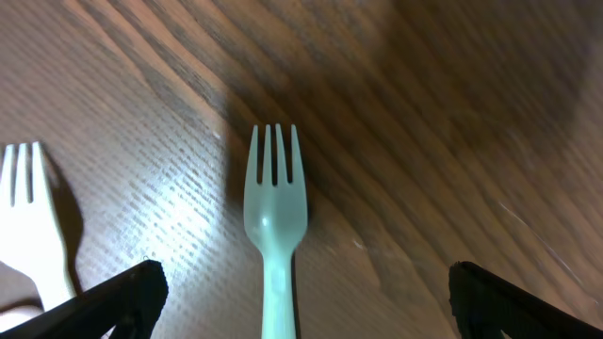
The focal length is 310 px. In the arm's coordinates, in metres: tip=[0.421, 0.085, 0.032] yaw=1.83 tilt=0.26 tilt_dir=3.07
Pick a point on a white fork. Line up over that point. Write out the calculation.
White fork: pixel (275, 203)
Going straight down, the gripper lands at: (295, 235)
Error right in the image ≈ -0.008 m
Error up in the image ≈ 0.013 m
Image right, in the arm's axes = (cos(yaw), sin(yaw)) = (cos(1.83), sin(1.83)) = (-0.256, 0.967)
Image up, in the arm's axes = (-sin(yaw), cos(yaw)) = (-0.967, -0.256)
Move = error right × image right + error up × image up = -0.008 × (-0.256, 0.967) + 0.013 × (-0.967, -0.256) = (-0.011, -0.011) m
New position = tip + move = (0.421, 0.085) + (-0.011, -0.011) = (0.410, 0.074) m
Length of the move = √((-0.011)² + (-0.011)²) = 0.016 m
Lined up already (within 0.02 m)? 0.016 < 0.02, so yes
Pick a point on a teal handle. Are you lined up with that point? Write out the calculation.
Teal handle: pixel (279, 315)
Going straight down, the gripper lands at: (295, 235)
Error right in the image ≈ -0.007 m
Error up in the image ≈ -0.046 m
Image right, in the arm's axes = (cos(yaw), sin(yaw)) = (cos(1.83), sin(1.83)) = (-0.256, 0.967)
Image up, in the arm's axes = (-sin(yaw), cos(yaw)) = (-0.967, -0.256)
Move = error right × image right + error up × image up = -0.007 × (-0.256, 0.967) + (-0.046) × (-0.967, -0.256) = (0.046, 0.005) m
New position = tip + move = (0.421, 0.085) + (0.046, 0.005) = (0.467, 0.090) m
Length of the move = √(0.046² + 0.005²) = 0.046 m
Lined up (within 0.02 m)? 0.046 ≥ 0.02, so no
